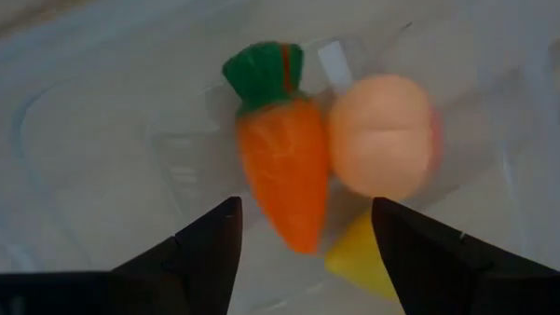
depth reading for the spot at <448, 60> = 162 millimeters
the spot at <18, 19> observed depth = 133 millimeters
Euclidean the spot at <486, 108>–the spot at <368, 256> = 110 millimeters
farther object (the spot at <180, 253> | the spot at <368, 256>) = The spot at <368, 256>
depth at the spot at <486, 108> = 170 millimeters
Euclidean distance the spot at <19, 174> to the spot at <448, 60> = 226 millimeters
Euclidean the spot at <20, 131>–the spot at <180, 253> = 131 millimeters
the spot at <20, 131> observed depth = 142 millimeters
